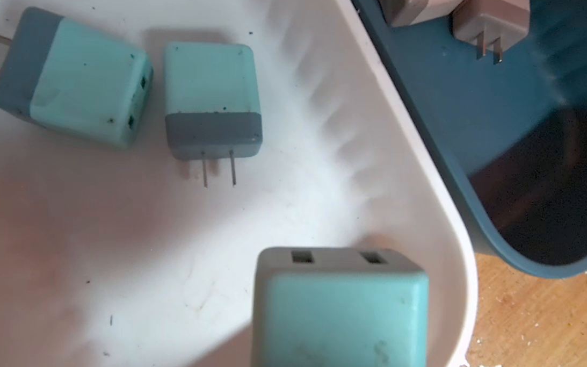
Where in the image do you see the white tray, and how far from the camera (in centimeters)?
[85,252], 17.2 centimeters

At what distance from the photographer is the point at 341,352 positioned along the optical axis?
3.03 inches

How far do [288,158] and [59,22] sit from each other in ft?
0.363

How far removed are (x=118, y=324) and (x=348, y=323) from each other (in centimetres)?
13.4

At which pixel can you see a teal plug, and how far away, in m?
[337,352], 0.077 m

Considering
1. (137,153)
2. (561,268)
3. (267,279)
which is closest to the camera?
(267,279)

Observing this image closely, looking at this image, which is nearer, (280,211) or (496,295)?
(280,211)

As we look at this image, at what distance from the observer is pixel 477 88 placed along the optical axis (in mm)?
229

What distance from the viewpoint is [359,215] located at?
197 mm

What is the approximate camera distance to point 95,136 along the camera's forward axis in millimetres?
159

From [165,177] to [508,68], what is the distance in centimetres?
22.6

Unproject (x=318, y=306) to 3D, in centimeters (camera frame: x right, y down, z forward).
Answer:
(0.6, 2.5, 7.7)

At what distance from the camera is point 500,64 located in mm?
235

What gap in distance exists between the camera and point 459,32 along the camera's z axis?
0.731 ft

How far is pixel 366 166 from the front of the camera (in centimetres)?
18.0

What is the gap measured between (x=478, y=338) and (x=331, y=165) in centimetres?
13.6

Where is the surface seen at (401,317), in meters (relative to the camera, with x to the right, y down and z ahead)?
(0.025, 0.028, 0.078)

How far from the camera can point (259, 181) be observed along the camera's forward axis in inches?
7.57

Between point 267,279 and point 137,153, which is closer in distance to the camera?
point 267,279
